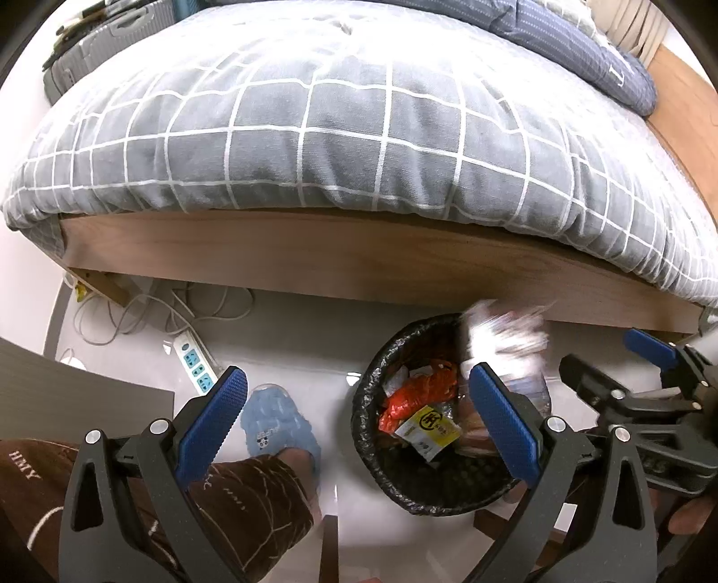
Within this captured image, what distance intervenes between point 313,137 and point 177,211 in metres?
0.124

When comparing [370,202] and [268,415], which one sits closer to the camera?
[370,202]

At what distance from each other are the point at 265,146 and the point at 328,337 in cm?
48.5

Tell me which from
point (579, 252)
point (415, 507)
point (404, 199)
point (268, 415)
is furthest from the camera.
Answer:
point (268, 415)

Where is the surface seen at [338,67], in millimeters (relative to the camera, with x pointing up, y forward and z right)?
(148, 135, -12)

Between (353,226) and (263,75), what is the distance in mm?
139

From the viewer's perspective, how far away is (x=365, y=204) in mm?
171

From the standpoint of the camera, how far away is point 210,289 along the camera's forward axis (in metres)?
0.617

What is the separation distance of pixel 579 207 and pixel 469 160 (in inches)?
3.99

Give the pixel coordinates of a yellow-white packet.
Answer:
[429, 427]

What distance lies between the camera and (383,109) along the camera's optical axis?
13.5cm

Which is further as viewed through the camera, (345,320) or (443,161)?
(345,320)

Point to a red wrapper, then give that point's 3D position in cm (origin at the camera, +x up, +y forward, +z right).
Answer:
[417, 392], at (-17.0, 45.3, 10.7)

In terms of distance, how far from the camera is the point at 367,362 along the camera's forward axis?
0.575 meters

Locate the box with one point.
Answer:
(502, 341)

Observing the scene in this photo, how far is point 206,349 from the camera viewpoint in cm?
54.9

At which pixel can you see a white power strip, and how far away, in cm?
[195, 366], 52.0 cm

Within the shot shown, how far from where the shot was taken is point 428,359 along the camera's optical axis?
0.481 m

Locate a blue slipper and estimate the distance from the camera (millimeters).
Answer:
[278, 427], 471 millimeters

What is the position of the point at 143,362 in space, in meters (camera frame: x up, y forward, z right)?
(-0.172, 0.530, -0.537)

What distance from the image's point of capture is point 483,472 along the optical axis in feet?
1.071

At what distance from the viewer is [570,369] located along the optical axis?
0.134m

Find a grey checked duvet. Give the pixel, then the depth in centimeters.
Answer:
[359,134], 14.0 centimeters
